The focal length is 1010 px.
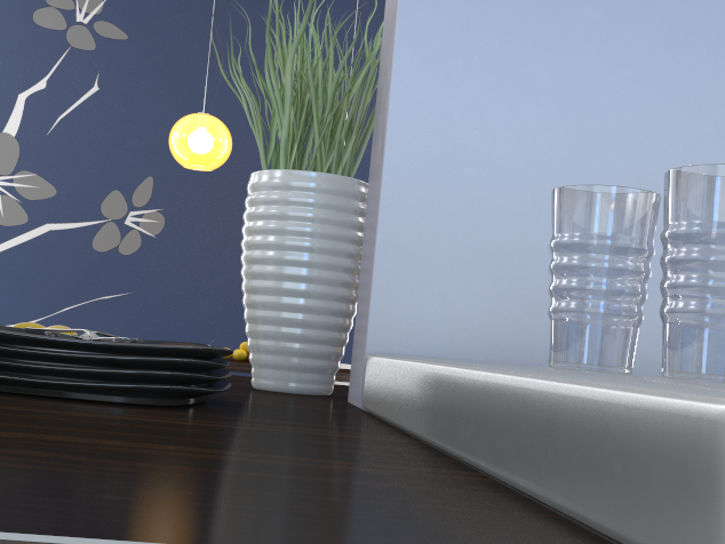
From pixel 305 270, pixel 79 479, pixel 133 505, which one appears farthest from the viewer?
pixel 305 270

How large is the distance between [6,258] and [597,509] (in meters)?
7.24

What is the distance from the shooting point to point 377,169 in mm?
1026

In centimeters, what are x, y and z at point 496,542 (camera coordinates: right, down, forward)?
(4, 8, 31)

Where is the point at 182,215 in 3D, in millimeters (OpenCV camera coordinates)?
(-1292, -404, 7289)

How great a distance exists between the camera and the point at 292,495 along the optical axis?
369 millimetres

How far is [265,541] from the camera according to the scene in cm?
28

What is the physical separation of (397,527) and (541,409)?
0.40 ft

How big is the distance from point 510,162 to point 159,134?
655cm

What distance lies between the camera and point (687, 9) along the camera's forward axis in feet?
3.43

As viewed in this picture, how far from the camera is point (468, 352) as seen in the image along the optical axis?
99cm

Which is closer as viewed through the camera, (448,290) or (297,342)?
(448,290)

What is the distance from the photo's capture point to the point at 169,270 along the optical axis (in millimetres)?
7249

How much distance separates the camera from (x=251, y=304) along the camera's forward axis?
114 centimetres

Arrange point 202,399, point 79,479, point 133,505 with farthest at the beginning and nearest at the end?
point 202,399
point 79,479
point 133,505

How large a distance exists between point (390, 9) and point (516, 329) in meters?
0.35

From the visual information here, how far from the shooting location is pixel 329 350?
3.72 ft

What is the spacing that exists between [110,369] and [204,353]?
7 centimetres

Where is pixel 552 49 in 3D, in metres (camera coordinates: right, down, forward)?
(0.19, -0.22, 1.02)

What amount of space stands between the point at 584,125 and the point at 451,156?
0.14 meters

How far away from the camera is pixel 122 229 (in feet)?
23.7

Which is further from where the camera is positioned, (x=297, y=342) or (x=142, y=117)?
(x=142, y=117)

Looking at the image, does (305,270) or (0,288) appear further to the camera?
(0,288)
